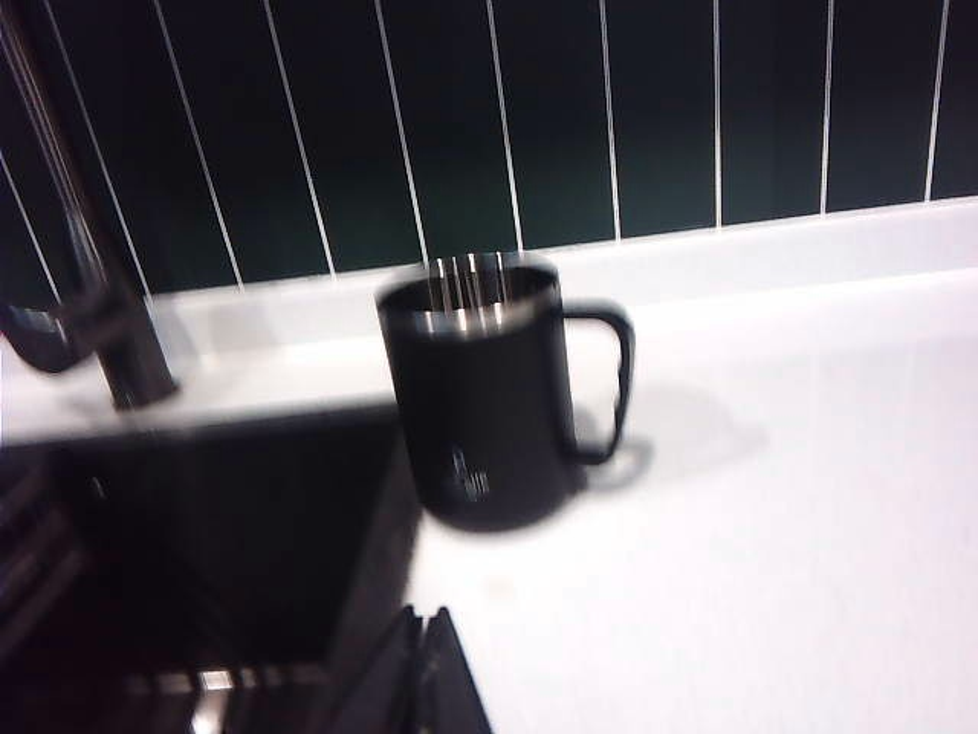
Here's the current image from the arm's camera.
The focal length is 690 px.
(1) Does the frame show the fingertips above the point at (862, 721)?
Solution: yes
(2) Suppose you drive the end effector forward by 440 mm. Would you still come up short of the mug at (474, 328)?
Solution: no
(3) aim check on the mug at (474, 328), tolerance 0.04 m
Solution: no
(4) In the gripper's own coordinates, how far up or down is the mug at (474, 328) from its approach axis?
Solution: down: 56 mm
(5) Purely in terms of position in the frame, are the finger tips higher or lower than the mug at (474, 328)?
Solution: lower
